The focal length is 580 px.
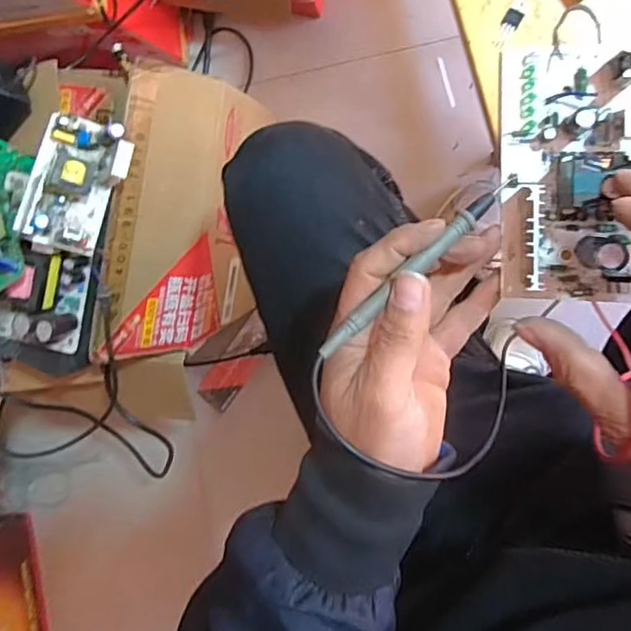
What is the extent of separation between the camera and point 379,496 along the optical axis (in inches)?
12.07

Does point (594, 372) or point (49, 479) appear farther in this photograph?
point (49, 479)

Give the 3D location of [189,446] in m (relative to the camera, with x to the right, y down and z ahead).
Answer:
(-0.200, 0.194, 1.009)

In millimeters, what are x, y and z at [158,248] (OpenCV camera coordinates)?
(-165, -76, 615)

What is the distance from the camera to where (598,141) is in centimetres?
31.1

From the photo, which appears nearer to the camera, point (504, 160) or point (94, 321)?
point (504, 160)

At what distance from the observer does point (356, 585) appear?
13.19 inches

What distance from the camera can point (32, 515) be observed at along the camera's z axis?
105.5 cm

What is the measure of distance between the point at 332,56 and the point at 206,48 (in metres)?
0.216

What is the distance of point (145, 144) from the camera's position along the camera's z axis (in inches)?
22.18

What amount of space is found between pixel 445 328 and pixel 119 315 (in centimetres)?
37.4

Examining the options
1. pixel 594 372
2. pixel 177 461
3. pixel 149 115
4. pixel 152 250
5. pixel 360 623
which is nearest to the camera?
pixel 594 372

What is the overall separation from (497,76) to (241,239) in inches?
8.75

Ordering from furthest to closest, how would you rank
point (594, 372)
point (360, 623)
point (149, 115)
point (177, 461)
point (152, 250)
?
point (177, 461)
point (152, 250)
point (149, 115)
point (360, 623)
point (594, 372)

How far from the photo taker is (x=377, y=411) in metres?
0.294

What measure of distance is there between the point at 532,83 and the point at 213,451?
32.34 inches

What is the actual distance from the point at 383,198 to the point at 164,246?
0.923ft

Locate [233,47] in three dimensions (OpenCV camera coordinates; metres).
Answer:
(-0.133, -0.436, 0.870)

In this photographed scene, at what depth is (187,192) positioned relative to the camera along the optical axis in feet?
2.009

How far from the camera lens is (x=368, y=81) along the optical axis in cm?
82.0

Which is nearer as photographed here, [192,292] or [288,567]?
[288,567]

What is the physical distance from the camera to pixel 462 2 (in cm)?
31.5

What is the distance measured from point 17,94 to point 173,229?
23.2cm
